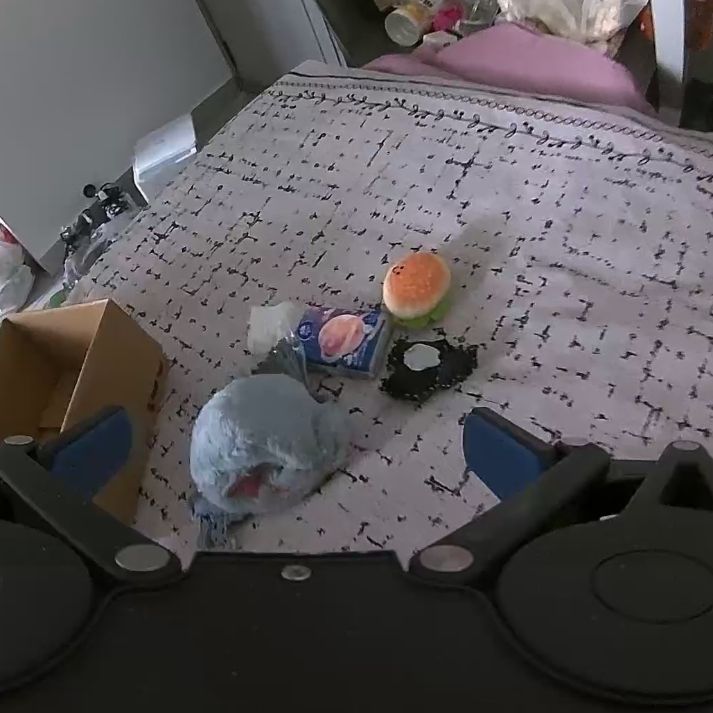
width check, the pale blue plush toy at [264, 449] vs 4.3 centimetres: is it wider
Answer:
yep
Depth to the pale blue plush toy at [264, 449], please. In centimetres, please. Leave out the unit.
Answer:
28.7
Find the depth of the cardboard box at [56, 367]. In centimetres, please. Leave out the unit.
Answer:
48.4
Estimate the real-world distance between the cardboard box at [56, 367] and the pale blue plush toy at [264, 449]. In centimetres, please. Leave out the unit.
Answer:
30.1
